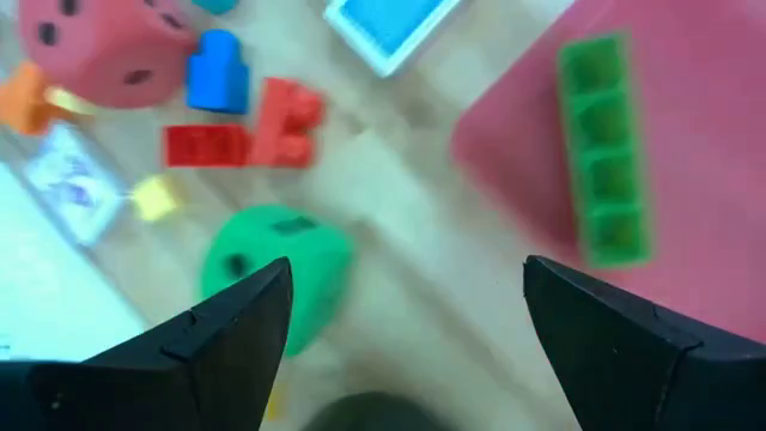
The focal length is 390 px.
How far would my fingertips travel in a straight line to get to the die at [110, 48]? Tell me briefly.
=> 268 millimeters in a straight line.
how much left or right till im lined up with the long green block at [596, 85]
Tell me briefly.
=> Best guess: 108 millimeters to the right.
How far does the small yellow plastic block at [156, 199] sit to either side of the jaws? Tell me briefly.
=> It's 199 millimeters to the left.
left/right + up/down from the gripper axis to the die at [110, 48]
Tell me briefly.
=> It's 188 millimeters to the left and 68 millimeters up.
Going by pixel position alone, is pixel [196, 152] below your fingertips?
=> No.
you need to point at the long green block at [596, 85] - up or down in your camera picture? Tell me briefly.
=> Move the hand up.
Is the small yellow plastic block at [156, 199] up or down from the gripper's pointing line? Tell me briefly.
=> Go down.
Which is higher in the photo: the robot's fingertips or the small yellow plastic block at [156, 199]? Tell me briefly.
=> The small yellow plastic block at [156, 199] is higher in the photo.
